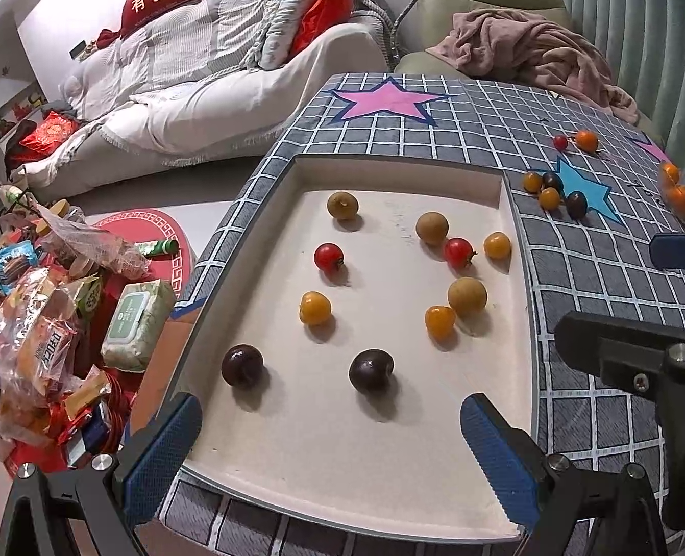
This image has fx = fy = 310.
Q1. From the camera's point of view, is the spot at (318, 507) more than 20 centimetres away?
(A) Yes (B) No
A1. (B)

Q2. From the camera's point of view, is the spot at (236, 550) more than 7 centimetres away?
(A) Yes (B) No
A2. (A)

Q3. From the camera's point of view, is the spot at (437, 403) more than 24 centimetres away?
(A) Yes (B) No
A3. (B)

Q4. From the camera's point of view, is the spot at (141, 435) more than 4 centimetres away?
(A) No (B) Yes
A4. (B)

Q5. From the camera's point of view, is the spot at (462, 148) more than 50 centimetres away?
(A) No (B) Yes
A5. (A)

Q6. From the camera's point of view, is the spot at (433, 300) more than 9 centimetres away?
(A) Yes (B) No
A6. (A)

